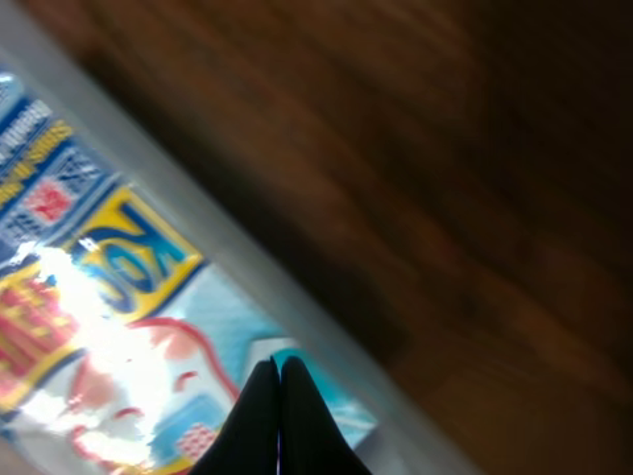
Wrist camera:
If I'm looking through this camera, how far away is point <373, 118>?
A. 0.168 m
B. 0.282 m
A.
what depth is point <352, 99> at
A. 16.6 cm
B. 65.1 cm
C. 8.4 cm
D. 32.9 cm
A.
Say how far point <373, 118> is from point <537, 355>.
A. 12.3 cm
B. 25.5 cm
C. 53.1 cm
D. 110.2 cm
A.
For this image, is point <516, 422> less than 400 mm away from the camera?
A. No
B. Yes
B.
